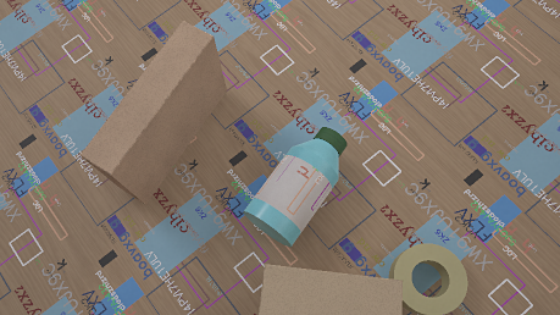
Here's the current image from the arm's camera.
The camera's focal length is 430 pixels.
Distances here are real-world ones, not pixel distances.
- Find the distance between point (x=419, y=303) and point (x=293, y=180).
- 15.1 cm
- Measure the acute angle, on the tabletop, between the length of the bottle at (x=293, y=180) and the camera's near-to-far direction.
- 36 degrees
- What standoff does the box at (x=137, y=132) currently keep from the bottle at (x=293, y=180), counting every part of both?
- 9.4 cm
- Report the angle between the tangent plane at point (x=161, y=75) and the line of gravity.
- 90 degrees
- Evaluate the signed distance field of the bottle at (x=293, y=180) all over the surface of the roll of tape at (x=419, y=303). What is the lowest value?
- 8.2 cm
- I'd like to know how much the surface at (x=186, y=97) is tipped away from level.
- 90 degrees
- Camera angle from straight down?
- 21 degrees
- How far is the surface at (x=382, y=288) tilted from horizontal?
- 0 degrees
